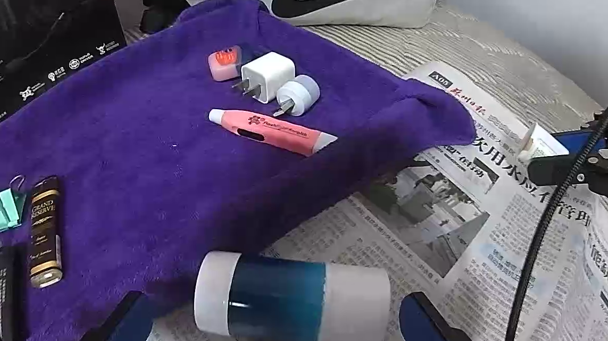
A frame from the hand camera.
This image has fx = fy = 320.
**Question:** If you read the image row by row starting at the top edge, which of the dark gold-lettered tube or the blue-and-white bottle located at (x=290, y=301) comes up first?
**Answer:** the dark gold-lettered tube

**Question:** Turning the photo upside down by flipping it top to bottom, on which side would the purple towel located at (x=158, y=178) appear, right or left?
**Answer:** left

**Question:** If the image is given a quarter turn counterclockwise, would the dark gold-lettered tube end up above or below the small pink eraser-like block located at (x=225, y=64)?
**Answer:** below

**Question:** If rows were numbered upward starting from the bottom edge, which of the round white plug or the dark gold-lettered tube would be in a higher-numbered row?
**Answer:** the round white plug

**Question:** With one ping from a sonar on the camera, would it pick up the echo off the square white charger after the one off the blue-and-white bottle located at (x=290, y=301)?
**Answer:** yes

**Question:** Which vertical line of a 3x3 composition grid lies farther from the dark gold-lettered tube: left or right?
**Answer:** right

